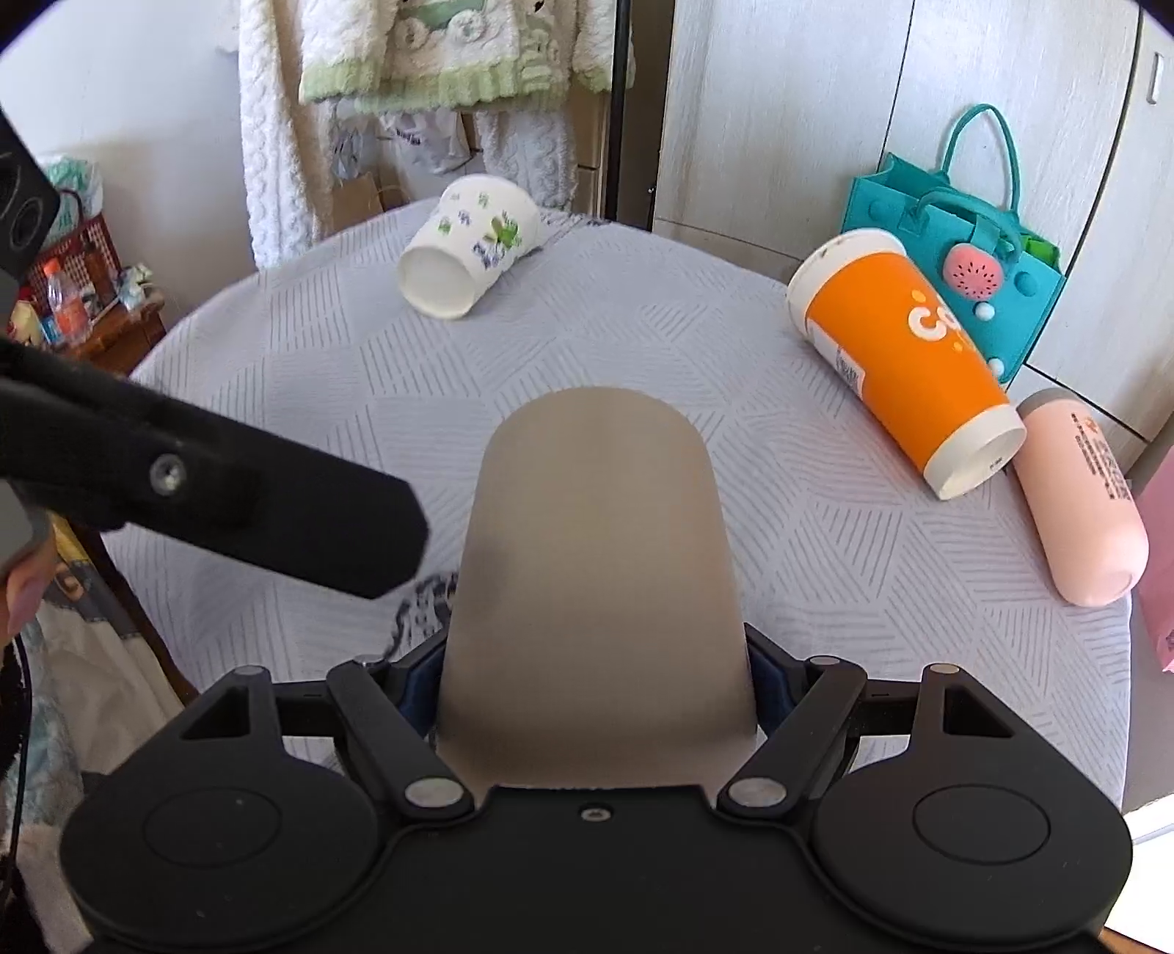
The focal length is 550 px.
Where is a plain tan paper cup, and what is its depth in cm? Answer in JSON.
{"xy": [594, 573], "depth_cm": 10.2}
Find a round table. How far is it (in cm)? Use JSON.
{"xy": [293, 366], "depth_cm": 26.5}
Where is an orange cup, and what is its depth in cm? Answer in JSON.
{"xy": [910, 360], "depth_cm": 21.5}
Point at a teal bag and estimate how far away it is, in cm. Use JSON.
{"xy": [962, 243], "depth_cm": 47.6}
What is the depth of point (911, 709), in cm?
7.8
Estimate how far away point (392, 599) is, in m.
0.18
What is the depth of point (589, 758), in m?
0.09
